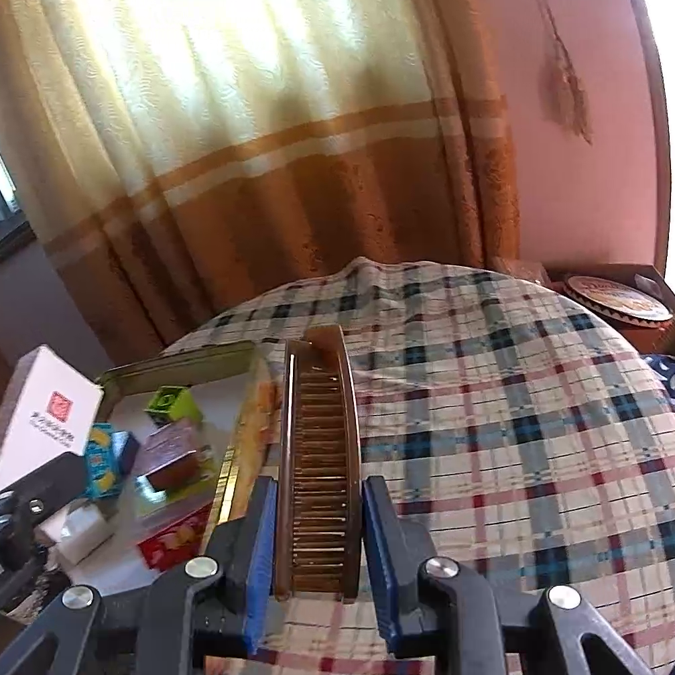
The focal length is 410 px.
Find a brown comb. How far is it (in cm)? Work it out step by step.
Position in the image: (317, 536)
Opposite edges: (281, 461), (360, 463)
Span in pixels = √((360 - 281)² + (463 - 461)²) = 79 px
True span ≈ 2.3 cm
Depth = focal length · true span / span in pixels = 410 · 2.3 / 79 = 11.9 cm
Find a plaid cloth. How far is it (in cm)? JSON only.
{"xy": [514, 424], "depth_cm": 27.1}
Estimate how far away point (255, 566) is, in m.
0.081
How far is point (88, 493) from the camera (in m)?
0.287
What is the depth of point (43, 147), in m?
0.566
